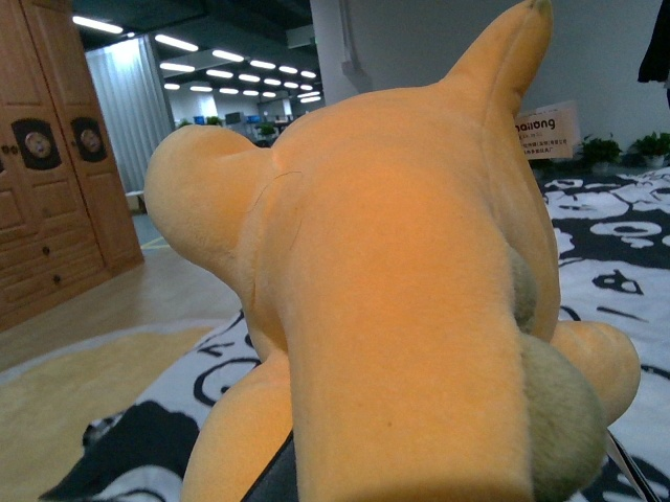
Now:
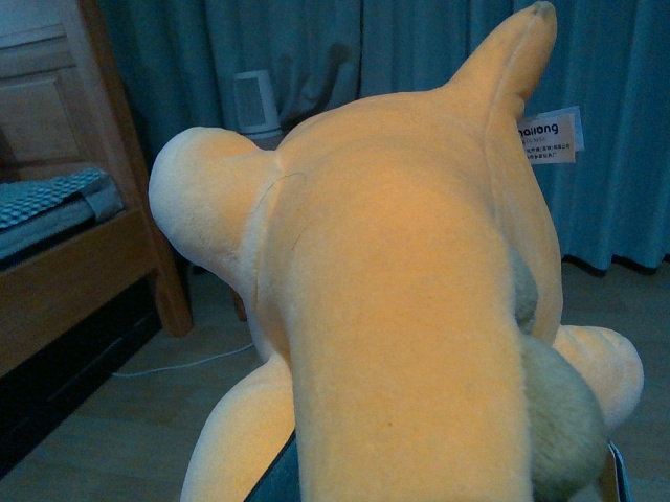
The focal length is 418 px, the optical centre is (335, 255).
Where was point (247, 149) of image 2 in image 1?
moved
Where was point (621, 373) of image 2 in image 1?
moved
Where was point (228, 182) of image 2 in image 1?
moved
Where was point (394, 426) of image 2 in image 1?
on the gripper
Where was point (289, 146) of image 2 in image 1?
moved
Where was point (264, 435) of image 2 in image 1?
moved
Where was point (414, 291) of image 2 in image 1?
moved
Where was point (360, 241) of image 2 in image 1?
moved
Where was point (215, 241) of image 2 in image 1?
moved
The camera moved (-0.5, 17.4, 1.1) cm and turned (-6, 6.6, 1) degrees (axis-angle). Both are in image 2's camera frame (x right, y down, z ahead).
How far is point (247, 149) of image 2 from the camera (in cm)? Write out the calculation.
Match in image 1: it moved, so can't triangulate
Estimated depth ≈ 13.5 cm
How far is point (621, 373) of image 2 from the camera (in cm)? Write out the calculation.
Match in image 1: it moved, so can't triangulate
Estimated depth ≈ 14.7 cm
